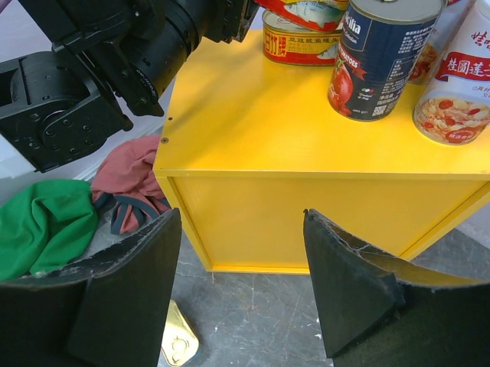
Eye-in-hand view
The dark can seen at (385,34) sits 19 centimetres from the gripper's fingertips.
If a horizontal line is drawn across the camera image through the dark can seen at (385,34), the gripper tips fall below it.
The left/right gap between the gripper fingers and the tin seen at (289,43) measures 5 centimetres to the right.
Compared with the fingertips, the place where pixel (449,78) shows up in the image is higher.
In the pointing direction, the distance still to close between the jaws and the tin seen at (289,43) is 26 centimetres.
